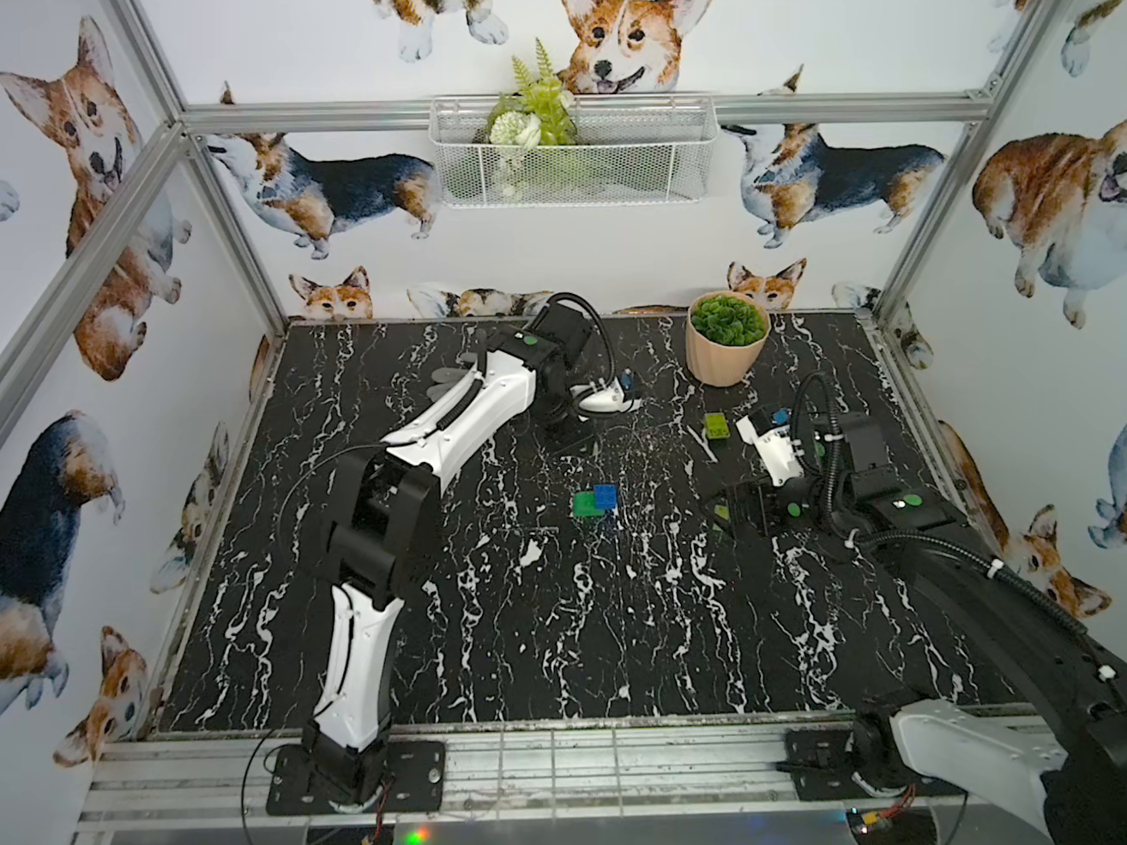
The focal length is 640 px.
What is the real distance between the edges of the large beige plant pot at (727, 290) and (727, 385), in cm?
16.5
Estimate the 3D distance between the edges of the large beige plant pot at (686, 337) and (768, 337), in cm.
13.6
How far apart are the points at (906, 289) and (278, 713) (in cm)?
123.3
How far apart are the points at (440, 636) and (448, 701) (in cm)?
8.1
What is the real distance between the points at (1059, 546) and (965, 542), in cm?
47.7
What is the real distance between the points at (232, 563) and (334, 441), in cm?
23.7
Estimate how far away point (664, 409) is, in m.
1.107
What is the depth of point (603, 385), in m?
0.824
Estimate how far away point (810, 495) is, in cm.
70.3
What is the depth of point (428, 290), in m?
1.261
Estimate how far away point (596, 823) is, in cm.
74.9
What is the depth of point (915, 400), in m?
1.169
